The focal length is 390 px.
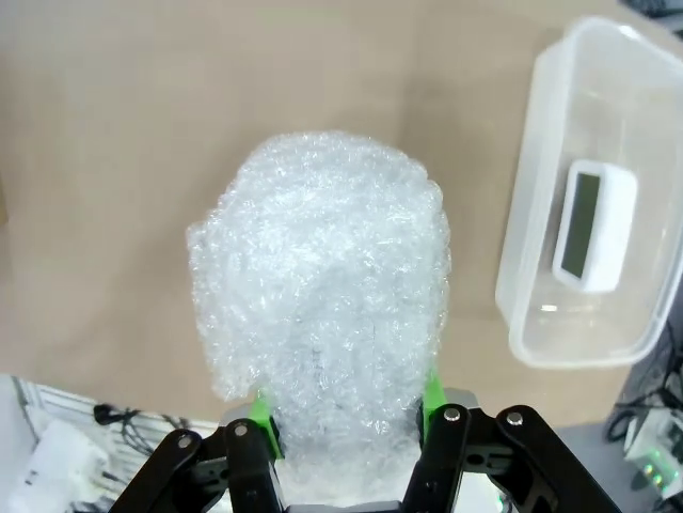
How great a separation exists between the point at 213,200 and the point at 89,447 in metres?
0.632

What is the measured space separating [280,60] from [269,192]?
274 millimetres

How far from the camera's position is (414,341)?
0.391ft

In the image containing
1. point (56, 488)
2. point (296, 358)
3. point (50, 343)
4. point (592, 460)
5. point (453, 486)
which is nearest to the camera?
point (453, 486)

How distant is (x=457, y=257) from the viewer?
40.1cm

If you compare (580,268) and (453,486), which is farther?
(580,268)

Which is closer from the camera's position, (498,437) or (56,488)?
(498,437)

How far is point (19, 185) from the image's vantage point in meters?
0.352

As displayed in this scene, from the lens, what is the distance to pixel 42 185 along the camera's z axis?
1.164 ft

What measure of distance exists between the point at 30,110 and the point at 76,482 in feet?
2.173

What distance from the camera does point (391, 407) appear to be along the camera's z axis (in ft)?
0.397

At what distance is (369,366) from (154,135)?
34.6 cm

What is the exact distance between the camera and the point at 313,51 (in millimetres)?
331

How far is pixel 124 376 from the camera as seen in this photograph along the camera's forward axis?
1.434 ft

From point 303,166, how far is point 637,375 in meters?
2.304

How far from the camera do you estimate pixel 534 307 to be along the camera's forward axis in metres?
0.418

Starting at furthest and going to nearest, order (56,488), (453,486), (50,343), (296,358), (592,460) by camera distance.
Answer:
(592,460) → (56,488) → (50,343) → (296,358) → (453,486)

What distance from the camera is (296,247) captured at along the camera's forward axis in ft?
0.371

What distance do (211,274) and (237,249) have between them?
12 millimetres

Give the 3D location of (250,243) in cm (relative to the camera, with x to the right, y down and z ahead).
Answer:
(-2.9, -0.6, 11.6)

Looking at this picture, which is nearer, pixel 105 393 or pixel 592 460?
pixel 105 393

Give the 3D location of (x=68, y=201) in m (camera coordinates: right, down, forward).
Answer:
(-0.317, -0.070, 0.363)

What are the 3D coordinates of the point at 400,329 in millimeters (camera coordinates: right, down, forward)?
(17, 21, 119)
